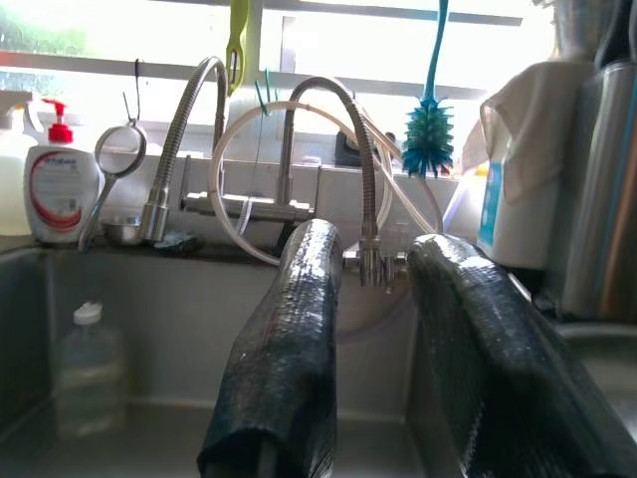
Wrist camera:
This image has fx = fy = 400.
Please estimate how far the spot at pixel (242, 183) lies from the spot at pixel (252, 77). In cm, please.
Taking depth into account, the spot at pixel (242, 183) and the spot at pixel (252, 77) are 15.5 centimeters apart.
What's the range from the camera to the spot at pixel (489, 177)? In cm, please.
The scene depth at the spot at pixel (489, 177) is 54.1 centimeters.
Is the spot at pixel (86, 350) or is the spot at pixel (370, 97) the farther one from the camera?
For the spot at pixel (86, 350) versus the spot at pixel (370, 97), the deeper object is the spot at pixel (370, 97).
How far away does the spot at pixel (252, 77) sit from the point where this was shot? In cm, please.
The range from the camera to the spot at pixel (252, 77) is 57.9 centimeters.
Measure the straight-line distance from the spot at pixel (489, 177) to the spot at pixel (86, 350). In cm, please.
A straight line from the spot at pixel (489, 177) to the spot at pixel (86, 350) would be 58.4 centimeters long.
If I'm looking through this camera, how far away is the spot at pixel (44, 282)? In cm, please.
From the viewpoint of this photo, the spot at pixel (44, 282) is 56.3 centimeters away.
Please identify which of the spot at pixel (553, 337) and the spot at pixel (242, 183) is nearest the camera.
In this photo, of the spot at pixel (553, 337) and the spot at pixel (242, 183), the one closer to the camera is the spot at pixel (553, 337).
